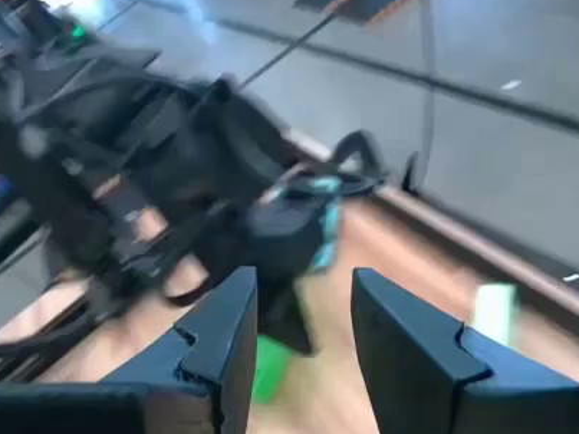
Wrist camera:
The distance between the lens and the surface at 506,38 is 88.0 in.
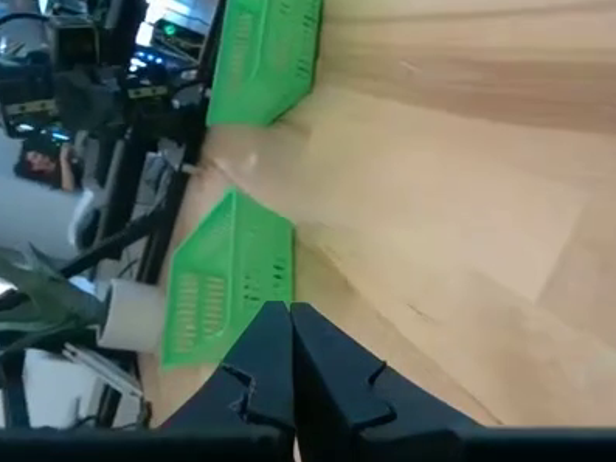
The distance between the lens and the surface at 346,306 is 12.1 in.
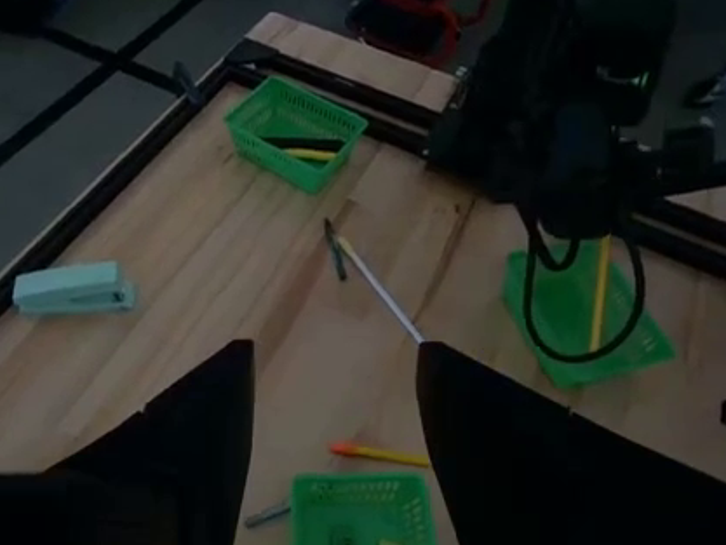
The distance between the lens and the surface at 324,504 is 19.5 in.
